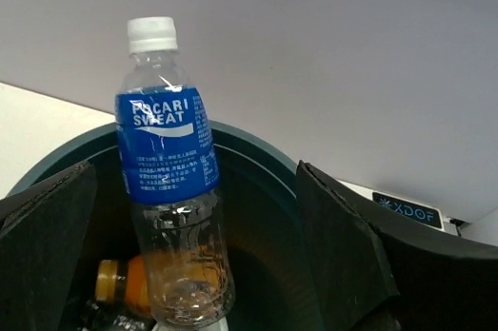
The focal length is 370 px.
Q1. The gripper must shift which way to line up with the ribbed teal bin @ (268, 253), left or right?
A1. Right

Q2. Teleop check — nudging the hand 2.1cm forward, would it still be short of the ribbed teal bin? True or false?
A2. True

